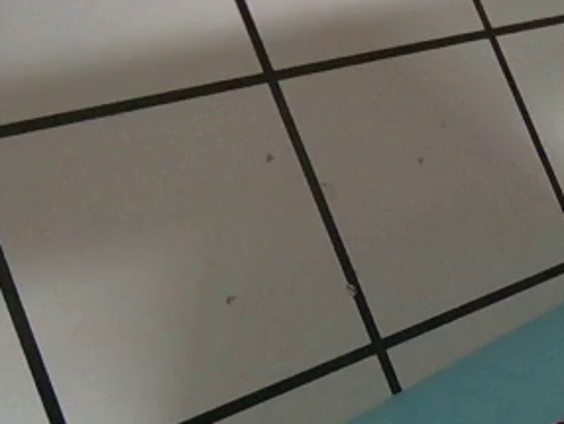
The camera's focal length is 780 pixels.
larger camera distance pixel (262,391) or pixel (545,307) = pixel (545,307)
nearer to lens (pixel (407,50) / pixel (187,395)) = pixel (187,395)
